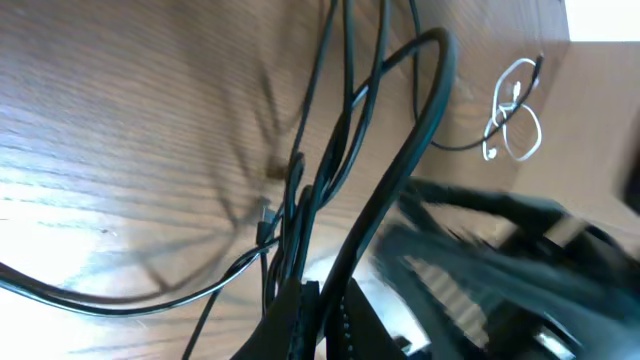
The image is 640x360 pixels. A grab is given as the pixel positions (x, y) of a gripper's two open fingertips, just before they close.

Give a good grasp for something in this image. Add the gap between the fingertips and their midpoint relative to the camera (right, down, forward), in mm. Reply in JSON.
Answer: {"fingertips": [[282, 153], [301, 182]], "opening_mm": 36, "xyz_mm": [-25, -10, 270]}

